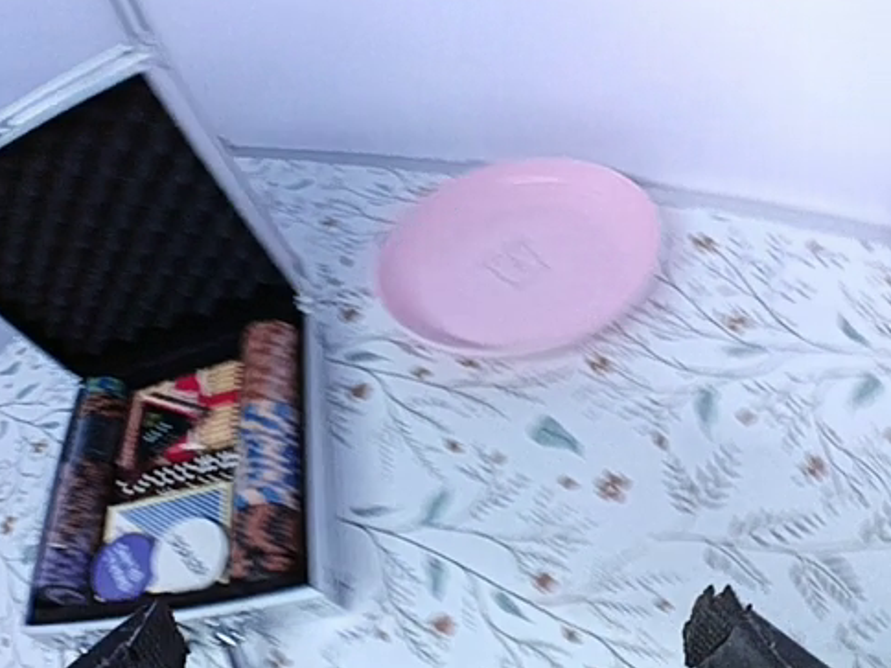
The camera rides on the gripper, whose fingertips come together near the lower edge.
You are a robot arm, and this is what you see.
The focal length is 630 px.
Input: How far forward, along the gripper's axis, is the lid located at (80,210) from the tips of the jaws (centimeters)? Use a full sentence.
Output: The axial distance from the jaws to the lid located at (80,210) is 25.4 centimeters.
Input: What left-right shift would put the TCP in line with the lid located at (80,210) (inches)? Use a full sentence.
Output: The lateral shift required before the jaws line up with the lid located at (80,210) is 7.8 inches to the left.
